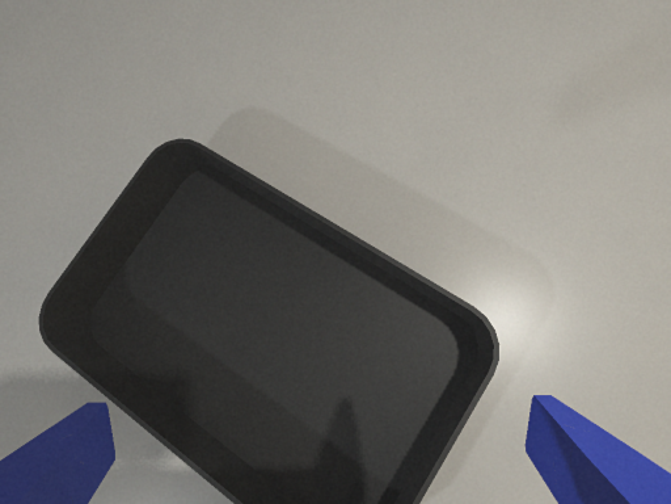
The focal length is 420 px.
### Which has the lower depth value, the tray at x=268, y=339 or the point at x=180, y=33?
tray at x=268, y=339

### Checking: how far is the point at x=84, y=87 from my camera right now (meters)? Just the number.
0.352

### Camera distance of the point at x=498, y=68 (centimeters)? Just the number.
30.5

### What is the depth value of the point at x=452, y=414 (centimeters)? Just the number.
24.1

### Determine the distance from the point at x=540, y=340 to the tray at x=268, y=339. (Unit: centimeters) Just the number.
17.6

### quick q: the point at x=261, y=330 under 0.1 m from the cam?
Nope

